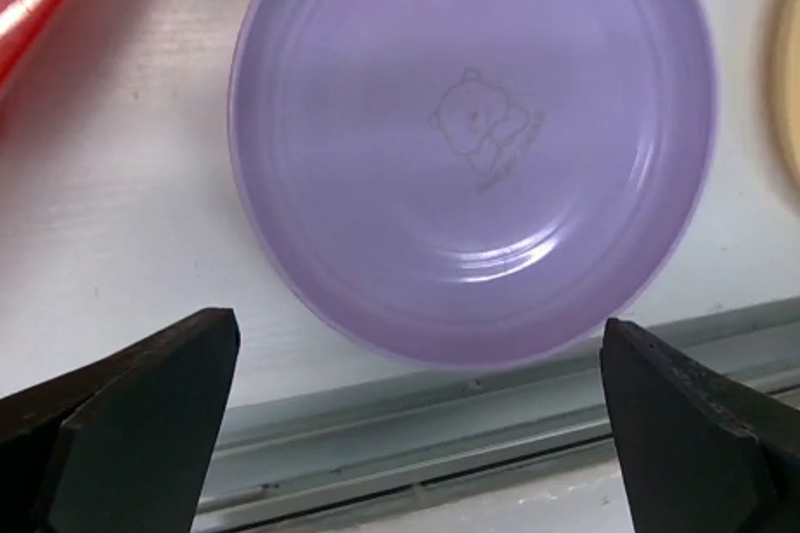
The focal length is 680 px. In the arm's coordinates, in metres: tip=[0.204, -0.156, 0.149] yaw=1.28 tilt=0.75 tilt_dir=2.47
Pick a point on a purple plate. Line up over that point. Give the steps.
Purple plate: at (473, 83)
Spot straight below the gripper: (318, 232)
Offset right in the picture ≈ 0.065 m
Offset up in the picture ≈ 0.059 m
Picture right, in the arm's axes = (cos(yaw), sin(yaw)) = (cos(1.28), sin(1.28)) = (0.287, 0.958)
Picture up, in the arm's axes = (-sin(yaw), cos(yaw)) = (-0.958, 0.287)
Move = offset right * picture right + offset up * picture up = 0.065 * (0.287, 0.958) + 0.059 * (-0.958, 0.287) = (-0.038, 0.079) m
New position = tip + move = (0.204, -0.156) + (-0.038, 0.079) = (0.166, -0.077) m
Length of the move = sqrt((-0.038)^2 + 0.079^2) = 0.088 m
Lined up to begin with (within 0.02 m)? 0.088 >= 0.02, so no
